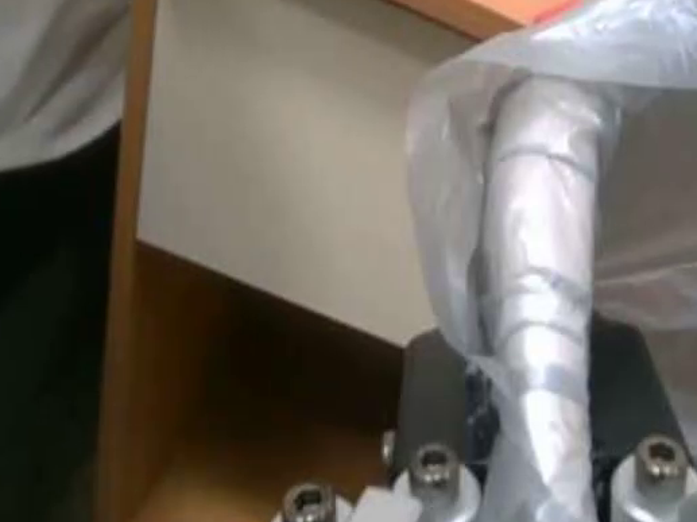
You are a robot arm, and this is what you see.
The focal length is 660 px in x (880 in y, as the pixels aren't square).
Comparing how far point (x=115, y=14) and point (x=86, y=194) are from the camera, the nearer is point (x=115, y=14).
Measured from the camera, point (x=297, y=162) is 39 cm away.
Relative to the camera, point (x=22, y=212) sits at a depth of 53 cm.
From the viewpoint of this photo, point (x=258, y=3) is 36 cm away.
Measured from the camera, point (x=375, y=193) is 38 cm away.
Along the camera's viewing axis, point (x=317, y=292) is 41 cm out.
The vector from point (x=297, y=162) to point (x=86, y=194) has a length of 31 cm.
